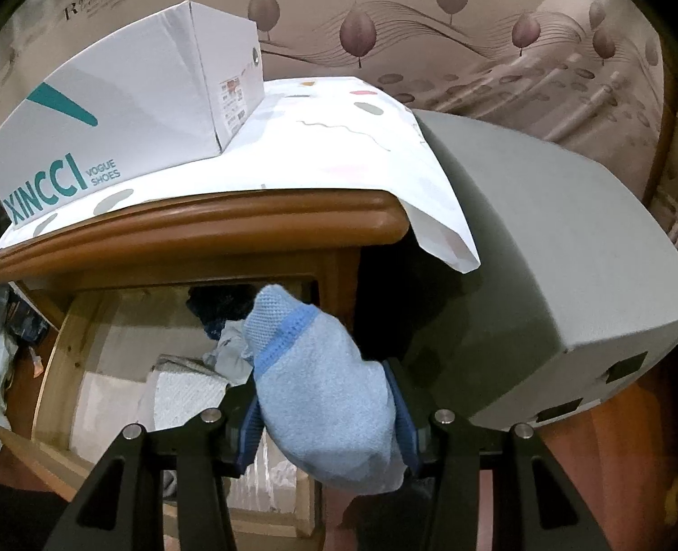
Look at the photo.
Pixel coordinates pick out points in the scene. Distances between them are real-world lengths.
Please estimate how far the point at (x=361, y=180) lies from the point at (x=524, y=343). 13.1 cm.
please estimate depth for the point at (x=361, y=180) 12.4 cm.
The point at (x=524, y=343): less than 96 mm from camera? No.
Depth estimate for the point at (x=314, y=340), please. 8.8 cm.
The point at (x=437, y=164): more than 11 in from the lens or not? No.
